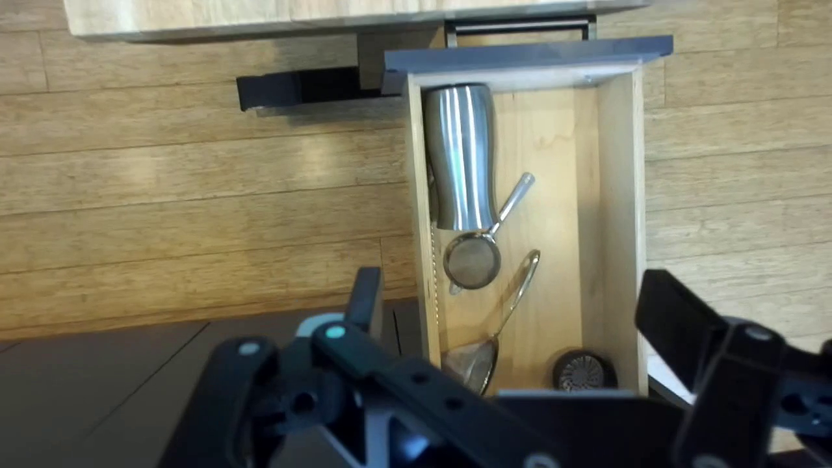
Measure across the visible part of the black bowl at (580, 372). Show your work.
Actual span ≈ 8.5 cm
Opposite edges: (552, 370), (615, 370)
Span in pixels = 615 - 552 = 63 px
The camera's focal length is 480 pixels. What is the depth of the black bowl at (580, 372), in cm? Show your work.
Depth = focal length * actual span / span in pixels = 480 * 8.5 / 63 = 64.8 cm
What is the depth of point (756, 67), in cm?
126.1
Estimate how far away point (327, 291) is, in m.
1.339
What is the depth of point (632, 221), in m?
0.580
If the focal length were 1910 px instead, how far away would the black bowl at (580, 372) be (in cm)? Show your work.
Depth = focal length * actual span / span in pixels = 1910 * 8.5 / 63 = 257.7 cm
